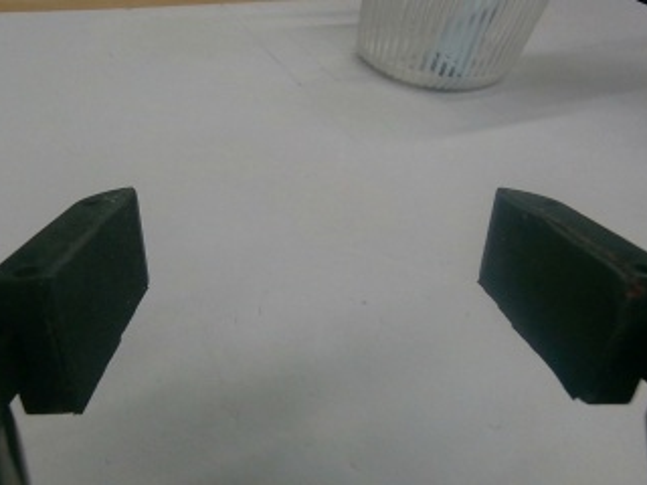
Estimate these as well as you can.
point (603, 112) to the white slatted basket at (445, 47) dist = 14.2 centimeters
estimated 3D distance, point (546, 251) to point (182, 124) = 21.1 centimeters
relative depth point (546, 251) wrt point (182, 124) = -15.7 centimeters
